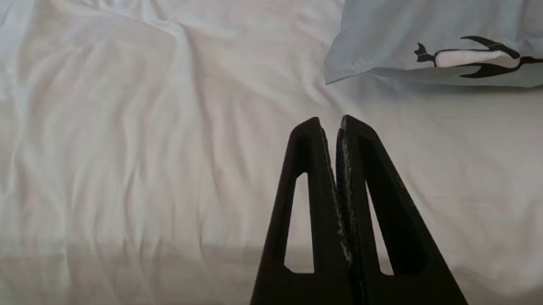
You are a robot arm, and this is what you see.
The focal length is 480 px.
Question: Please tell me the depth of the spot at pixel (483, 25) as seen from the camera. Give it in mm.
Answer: 369mm

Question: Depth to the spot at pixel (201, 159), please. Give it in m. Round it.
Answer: 0.40m

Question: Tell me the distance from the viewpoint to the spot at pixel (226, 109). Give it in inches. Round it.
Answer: 17in

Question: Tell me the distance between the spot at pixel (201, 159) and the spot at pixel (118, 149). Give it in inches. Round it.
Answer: 3in

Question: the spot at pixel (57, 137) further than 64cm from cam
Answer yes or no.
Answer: No

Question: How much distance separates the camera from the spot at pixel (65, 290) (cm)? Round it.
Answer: 39cm

